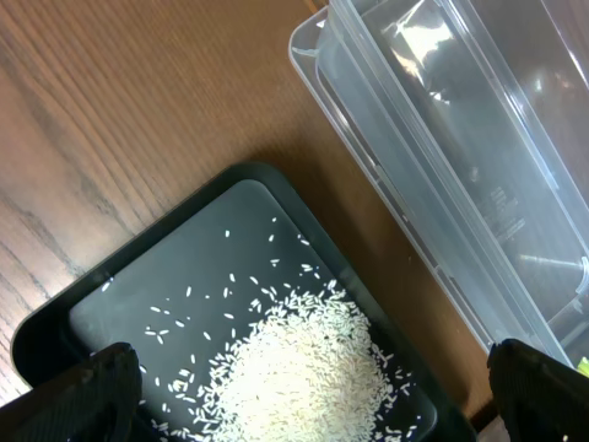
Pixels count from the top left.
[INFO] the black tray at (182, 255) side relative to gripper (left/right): left
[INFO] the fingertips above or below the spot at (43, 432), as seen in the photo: above
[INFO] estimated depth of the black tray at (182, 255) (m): 0.27
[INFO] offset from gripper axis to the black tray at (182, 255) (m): left by 0.09; down by 0.07
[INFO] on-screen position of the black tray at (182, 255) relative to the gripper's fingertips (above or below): above
